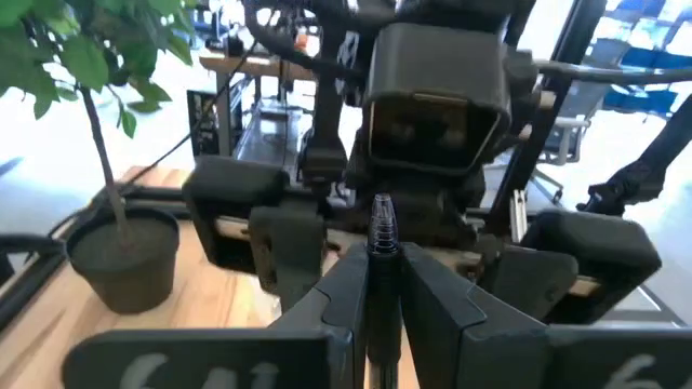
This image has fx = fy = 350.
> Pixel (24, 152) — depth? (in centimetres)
220.0 centimetres
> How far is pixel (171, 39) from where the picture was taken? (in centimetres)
32.6 centimetres
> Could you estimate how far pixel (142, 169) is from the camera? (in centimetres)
73.8 centimetres
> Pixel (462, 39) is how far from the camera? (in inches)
5.1 inches
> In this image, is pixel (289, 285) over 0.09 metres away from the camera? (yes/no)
Yes
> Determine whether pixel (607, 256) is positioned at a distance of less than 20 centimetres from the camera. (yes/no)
Yes
